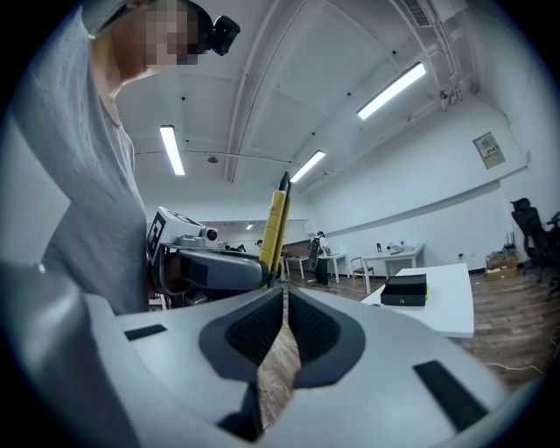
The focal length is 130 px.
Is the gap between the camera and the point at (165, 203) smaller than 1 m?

No.

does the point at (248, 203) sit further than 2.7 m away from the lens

Yes.

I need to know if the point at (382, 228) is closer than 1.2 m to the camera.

No.

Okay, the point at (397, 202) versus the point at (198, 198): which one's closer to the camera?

The point at (397, 202).

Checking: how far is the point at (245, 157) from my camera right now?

2.3 m.

